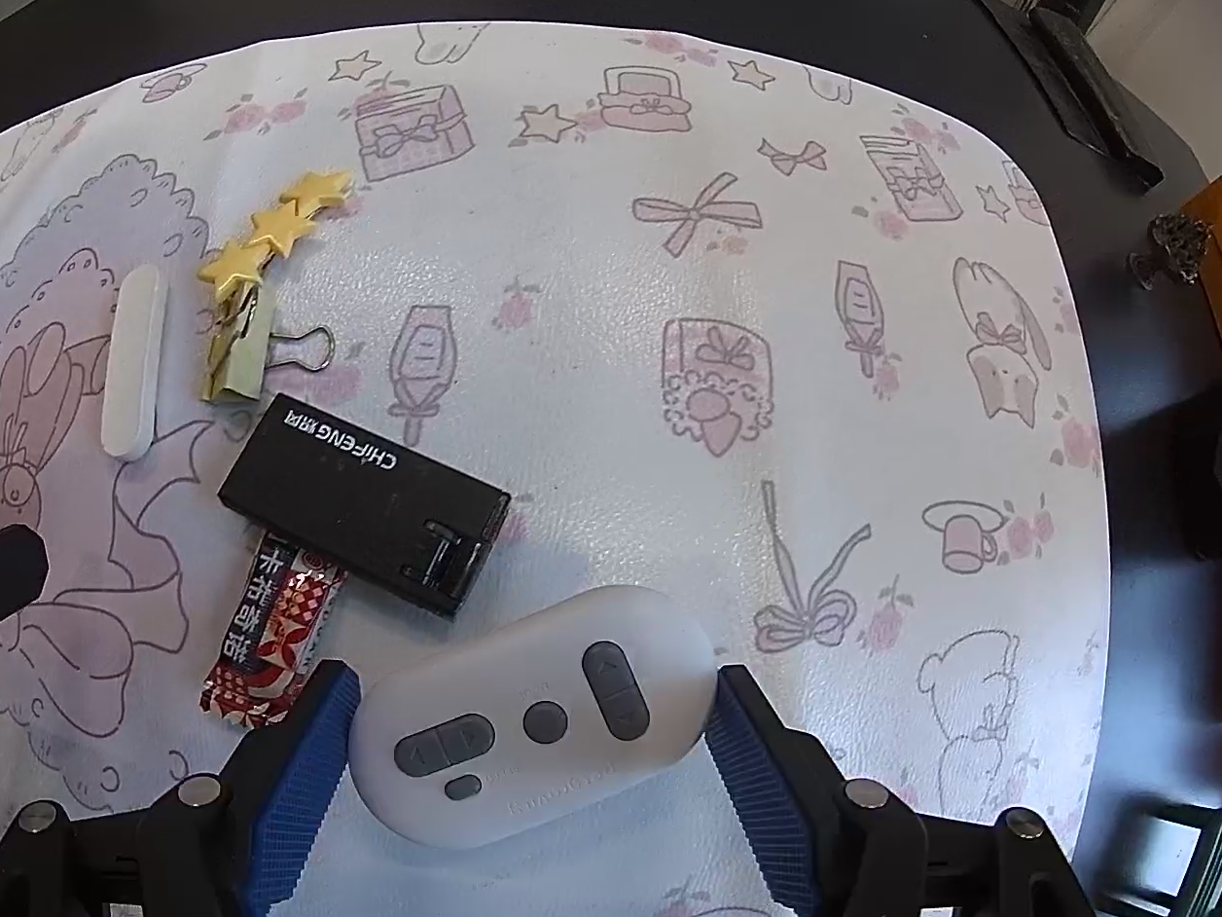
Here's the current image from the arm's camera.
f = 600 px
need width of the black box at (340, 491)
A rough figure will do. 32 millimetres
Calculate the distance from the white remote at (566, 706) to the red candy wrapper at (259, 675). A rough figure will do. 83 millimetres
The white eraser at (139, 302) and the white remote at (566, 706): which is further from the camera? the white eraser
